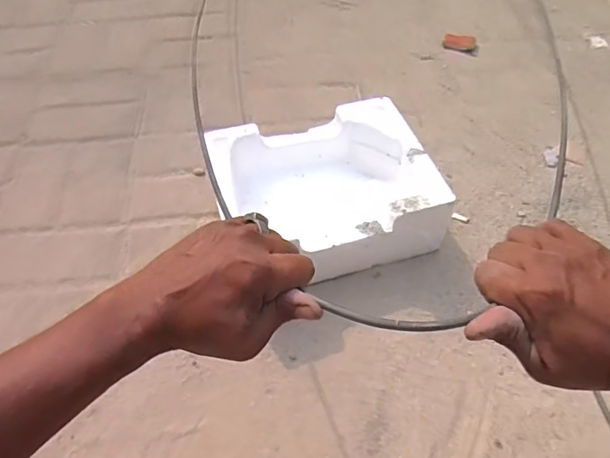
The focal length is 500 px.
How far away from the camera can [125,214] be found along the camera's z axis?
82.0 centimetres

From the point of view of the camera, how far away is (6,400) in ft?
0.917

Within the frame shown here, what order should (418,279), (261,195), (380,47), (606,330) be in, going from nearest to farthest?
(606,330), (418,279), (261,195), (380,47)

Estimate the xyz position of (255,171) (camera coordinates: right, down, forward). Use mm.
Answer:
(-78, -89, 782)

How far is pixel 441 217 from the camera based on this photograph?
0.681 m

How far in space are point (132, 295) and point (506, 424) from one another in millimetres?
492

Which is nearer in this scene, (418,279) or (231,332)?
(231,332)

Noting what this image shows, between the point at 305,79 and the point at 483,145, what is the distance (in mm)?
373

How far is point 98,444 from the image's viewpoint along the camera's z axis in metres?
0.599

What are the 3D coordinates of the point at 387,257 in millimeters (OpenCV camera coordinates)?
(116, 39, 705)

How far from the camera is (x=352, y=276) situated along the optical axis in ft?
2.386

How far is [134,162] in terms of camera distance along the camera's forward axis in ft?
2.875

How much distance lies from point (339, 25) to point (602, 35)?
55.5cm

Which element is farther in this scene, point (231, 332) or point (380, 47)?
point (380, 47)

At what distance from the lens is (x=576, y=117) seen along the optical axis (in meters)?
0.906

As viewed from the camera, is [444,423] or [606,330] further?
[444,423]

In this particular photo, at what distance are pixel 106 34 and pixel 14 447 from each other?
1042 millimetres

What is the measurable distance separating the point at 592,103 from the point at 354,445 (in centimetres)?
75.5

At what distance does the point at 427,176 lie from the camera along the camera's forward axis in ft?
2.284

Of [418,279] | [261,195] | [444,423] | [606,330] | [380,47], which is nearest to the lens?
[606,330]

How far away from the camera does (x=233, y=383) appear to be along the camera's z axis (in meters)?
0.635

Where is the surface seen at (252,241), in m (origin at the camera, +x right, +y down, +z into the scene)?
(-0.034, 0.008, 0.325)

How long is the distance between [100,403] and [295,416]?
0.242 metres
